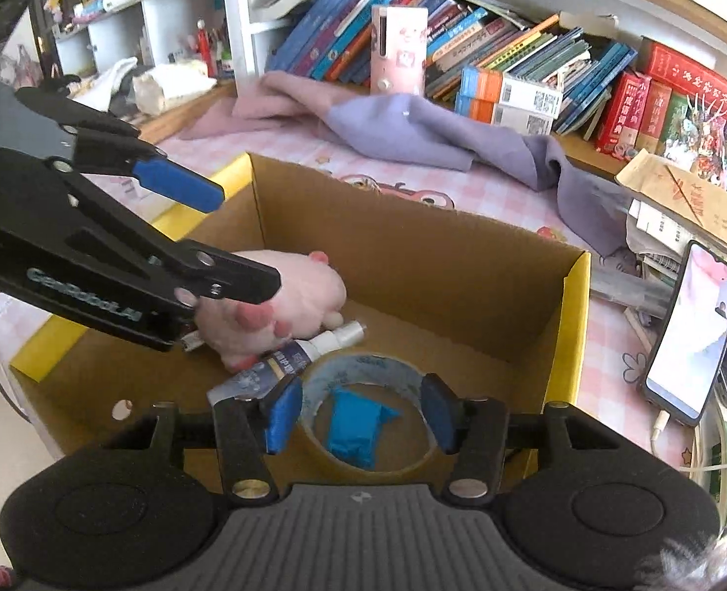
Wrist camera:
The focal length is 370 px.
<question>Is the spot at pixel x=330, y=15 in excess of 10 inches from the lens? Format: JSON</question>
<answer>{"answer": true}</answer>
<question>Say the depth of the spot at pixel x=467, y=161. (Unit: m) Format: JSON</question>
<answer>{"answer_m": 0.440}</answer>
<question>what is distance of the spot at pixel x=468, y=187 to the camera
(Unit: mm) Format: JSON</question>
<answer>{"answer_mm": 427}</answer>
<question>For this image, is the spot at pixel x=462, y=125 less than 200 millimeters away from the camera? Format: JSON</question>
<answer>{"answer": false}</answer>
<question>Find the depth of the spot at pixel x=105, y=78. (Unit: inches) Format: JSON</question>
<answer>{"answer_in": 23.7}</answer>
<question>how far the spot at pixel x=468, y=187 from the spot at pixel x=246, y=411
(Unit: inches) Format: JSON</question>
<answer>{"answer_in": 16.1}</answer>
